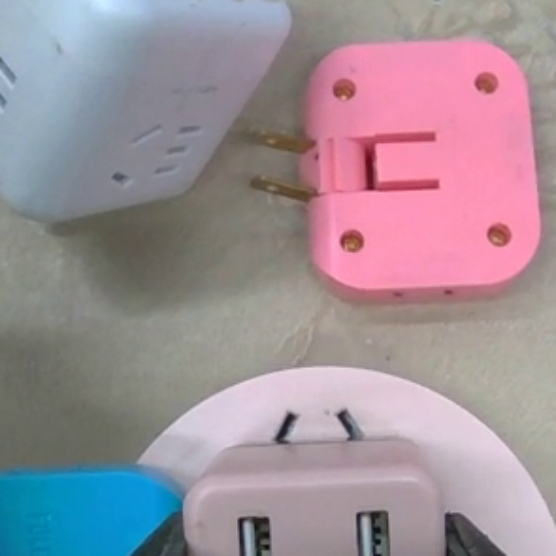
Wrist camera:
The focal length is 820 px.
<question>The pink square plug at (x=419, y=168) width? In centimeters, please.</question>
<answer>7</answer>
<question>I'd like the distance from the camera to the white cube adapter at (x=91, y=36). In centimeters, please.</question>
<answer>15</answer>
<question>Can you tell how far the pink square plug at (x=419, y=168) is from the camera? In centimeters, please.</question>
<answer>20</answer>
